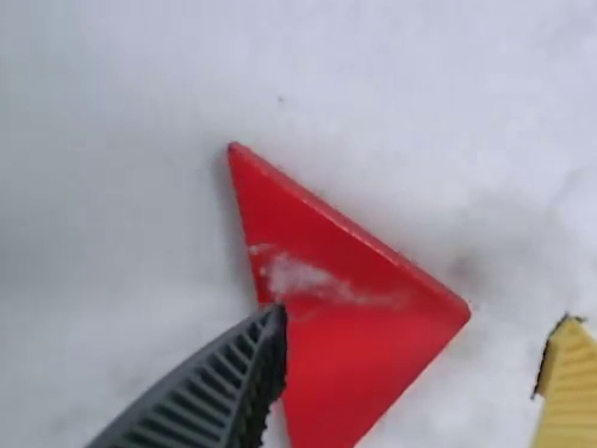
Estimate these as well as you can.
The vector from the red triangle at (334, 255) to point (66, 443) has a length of 9.2 centimeters.
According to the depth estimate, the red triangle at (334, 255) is 12.0 centimeters from the camera.
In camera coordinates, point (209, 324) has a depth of 13.4 centimeters.
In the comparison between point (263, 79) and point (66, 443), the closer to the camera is point (263, 79).
